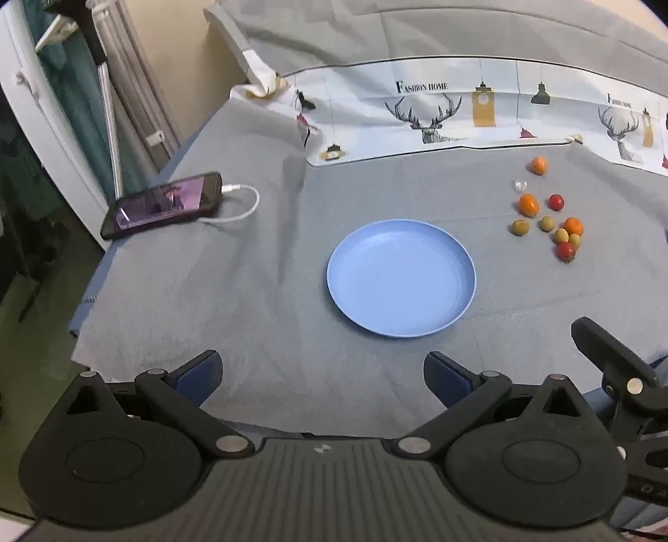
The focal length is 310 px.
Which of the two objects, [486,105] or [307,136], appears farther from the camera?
[486,105]

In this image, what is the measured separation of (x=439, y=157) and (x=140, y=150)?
814mm

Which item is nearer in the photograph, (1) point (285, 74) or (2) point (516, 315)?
(2) point (516, 315)

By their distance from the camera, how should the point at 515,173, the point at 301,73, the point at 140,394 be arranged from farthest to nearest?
the point at 301,73 > the point at 515,173 > the point at 140,394

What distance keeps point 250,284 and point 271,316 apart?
0.044 m

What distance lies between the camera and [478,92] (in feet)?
1.932

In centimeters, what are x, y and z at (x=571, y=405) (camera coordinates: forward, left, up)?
(6.6, -7.4, -3.8)

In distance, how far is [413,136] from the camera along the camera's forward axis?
2.176 feet

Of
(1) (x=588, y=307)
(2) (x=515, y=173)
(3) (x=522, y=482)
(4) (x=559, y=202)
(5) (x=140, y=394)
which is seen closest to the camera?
(3) (x=522, y=482)

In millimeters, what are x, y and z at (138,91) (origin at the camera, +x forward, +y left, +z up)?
(674, 557, 557)

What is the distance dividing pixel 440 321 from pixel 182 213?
0.337 metres

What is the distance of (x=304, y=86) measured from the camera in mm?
613

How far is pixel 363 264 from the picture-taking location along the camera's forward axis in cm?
44.4

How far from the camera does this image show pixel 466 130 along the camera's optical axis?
642 mm

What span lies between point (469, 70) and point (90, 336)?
851 millimetres

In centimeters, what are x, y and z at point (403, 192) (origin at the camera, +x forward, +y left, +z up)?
(54.8, -14.4, 15.9)

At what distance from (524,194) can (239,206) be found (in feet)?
1.674

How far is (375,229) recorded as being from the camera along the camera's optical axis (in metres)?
0.468

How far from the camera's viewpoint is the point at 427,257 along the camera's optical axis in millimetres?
433

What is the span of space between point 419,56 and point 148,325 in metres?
0.736

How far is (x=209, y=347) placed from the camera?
27.3cm

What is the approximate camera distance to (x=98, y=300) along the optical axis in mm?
259

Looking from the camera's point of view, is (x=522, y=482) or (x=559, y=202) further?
(x=559, y=202)
